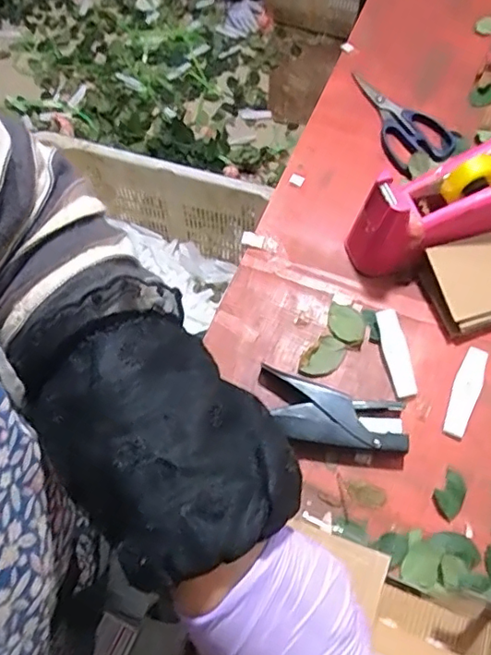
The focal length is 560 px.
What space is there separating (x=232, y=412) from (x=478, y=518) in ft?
1.048

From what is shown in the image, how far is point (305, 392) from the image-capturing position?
0.515 m

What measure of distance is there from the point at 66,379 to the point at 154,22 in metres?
1.869

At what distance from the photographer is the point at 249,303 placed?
1.900ft

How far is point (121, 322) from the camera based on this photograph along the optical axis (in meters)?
0.286

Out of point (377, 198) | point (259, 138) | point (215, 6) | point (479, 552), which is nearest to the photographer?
point (479, 552)

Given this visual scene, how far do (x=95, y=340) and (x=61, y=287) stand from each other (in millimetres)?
35

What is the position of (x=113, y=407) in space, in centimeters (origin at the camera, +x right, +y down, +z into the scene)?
(-6.0, 3.7, 25.8)

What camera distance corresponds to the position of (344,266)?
0.589 metres

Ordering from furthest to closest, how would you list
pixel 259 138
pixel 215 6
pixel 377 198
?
pixel 215 6, pixel 259 138, pixel 377 198

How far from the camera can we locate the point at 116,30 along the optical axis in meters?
1.794

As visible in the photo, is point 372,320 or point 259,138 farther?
point 259,138

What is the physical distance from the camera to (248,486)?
24.9 centimetres

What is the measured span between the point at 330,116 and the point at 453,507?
46.1 centimetres

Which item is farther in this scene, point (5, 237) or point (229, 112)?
point (229, 112)

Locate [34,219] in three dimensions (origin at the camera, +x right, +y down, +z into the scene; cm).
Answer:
(-11.0, -5.7, 29.6)

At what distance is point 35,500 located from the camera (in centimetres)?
28.4

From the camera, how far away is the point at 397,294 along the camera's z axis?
1.909ft

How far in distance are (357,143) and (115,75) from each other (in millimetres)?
1313

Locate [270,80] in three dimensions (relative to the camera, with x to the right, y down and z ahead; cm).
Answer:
(8.0, -76.7, 172.6)

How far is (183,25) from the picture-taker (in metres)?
1.822

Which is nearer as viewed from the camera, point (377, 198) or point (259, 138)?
point (377, 198)

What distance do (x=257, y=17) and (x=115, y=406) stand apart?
1.824 m
